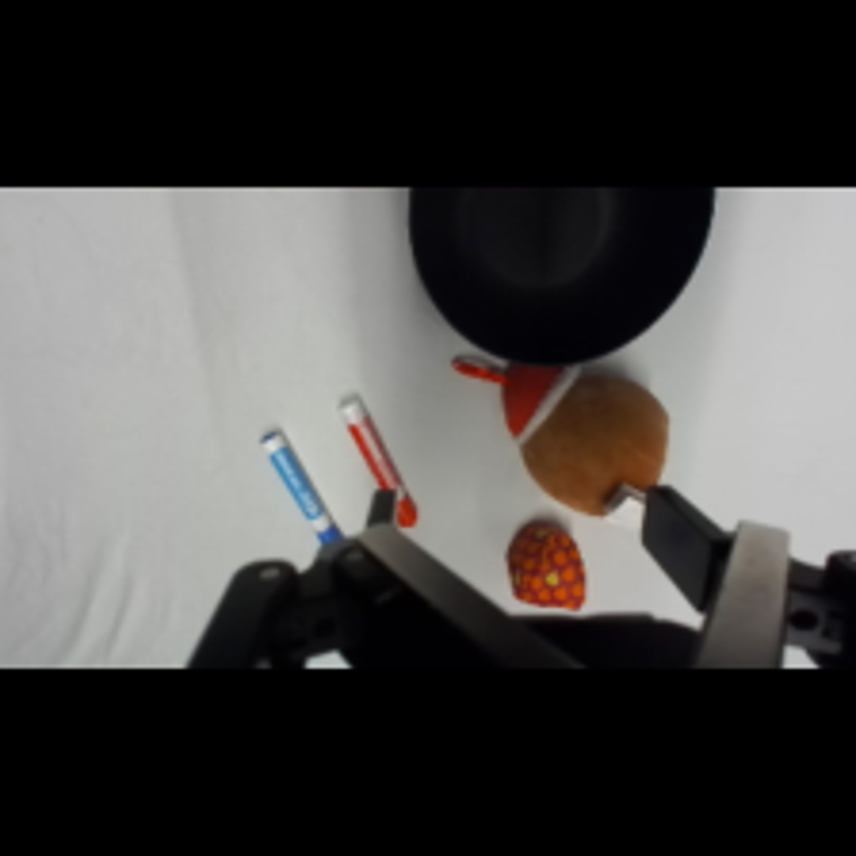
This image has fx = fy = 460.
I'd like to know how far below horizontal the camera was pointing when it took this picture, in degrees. 70
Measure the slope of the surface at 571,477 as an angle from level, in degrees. 38
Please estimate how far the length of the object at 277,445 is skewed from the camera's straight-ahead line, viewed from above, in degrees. 28
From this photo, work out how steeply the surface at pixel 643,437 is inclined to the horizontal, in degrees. 33
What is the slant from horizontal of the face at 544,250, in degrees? 0
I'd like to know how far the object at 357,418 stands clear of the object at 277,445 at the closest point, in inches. 2.1
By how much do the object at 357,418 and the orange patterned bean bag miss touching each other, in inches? 3.2
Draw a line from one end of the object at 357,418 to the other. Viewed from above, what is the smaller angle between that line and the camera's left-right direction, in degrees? 67
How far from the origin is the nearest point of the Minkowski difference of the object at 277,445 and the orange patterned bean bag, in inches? 5.8
